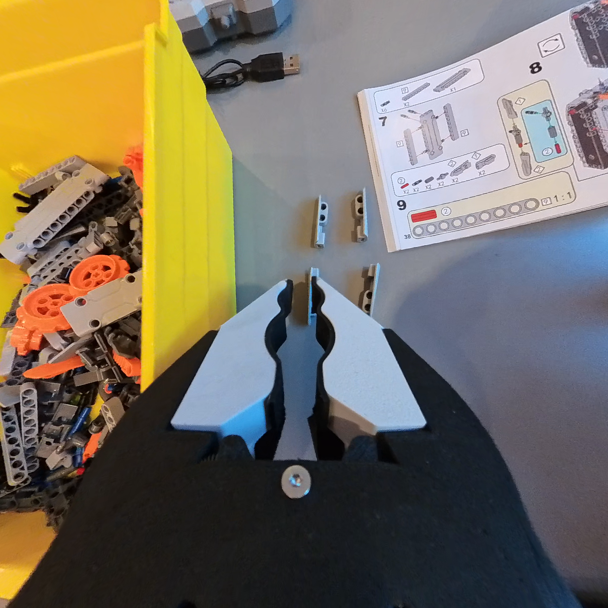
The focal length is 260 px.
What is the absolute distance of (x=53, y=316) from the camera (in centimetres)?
17.5

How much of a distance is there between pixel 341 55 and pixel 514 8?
121 millimetres

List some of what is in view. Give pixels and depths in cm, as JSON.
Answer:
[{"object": "USB plug", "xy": [273, 66], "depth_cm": 19.7}, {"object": "grey hub", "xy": [230, 19], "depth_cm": 19.2}, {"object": "open instruction booklet", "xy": [460, 148], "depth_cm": 17.2}, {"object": "grey table", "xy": [493, 362], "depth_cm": 15.8}, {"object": "yellow bin", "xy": [187, 230], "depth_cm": 11.8}]

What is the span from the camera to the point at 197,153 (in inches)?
5.31

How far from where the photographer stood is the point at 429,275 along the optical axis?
0.170 meters

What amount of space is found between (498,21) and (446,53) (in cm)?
4.0

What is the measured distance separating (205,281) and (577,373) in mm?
220

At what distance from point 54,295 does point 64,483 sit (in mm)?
138

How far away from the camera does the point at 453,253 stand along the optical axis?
16.9cm

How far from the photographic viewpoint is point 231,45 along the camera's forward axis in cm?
21.5

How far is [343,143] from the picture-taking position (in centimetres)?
19.0

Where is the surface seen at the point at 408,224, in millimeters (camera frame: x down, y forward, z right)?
(-54, 174, 72)

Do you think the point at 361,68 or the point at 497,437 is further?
the point at 361,68

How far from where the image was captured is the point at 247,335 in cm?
9.3

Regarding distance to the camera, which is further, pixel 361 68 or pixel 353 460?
pixel 361 68

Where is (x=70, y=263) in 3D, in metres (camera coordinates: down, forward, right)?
(-0.030, 0.185, -0.169)

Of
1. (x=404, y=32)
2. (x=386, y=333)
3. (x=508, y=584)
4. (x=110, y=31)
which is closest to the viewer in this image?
(x=508, y=584)

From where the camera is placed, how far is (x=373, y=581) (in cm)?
3.9
